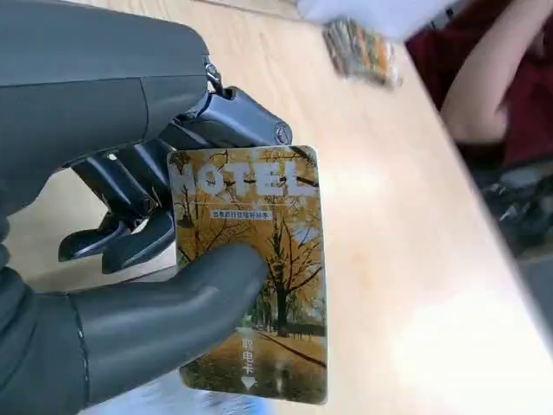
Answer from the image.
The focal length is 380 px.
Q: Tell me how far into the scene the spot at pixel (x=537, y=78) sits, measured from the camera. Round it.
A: 0.56 m, roughly.
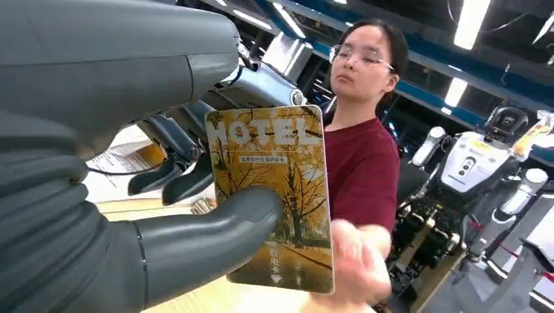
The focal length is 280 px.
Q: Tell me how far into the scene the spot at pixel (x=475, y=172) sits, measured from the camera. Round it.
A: 1.78 m, roughly.
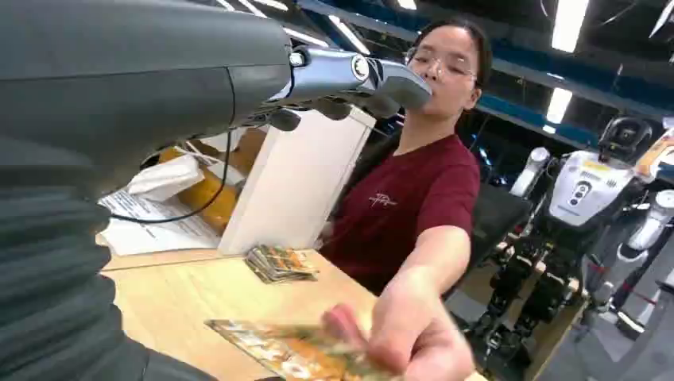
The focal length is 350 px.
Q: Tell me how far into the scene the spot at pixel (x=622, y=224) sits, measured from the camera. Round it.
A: 1.70 m, roughly.
